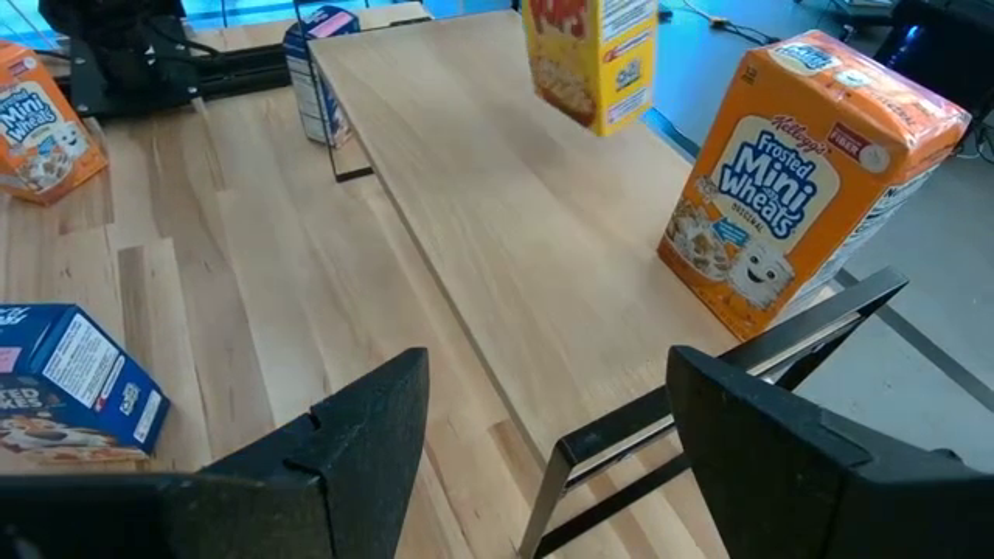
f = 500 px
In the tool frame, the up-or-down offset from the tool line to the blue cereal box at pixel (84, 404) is 106mm down.
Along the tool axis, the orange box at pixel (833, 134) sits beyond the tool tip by 93mm.
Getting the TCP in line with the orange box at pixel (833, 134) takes 108mm to the right and 42mm up.
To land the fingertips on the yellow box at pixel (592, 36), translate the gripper 36mm to the right, 84mm up and 208mm forward.
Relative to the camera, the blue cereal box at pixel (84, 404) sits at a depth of 275mm.
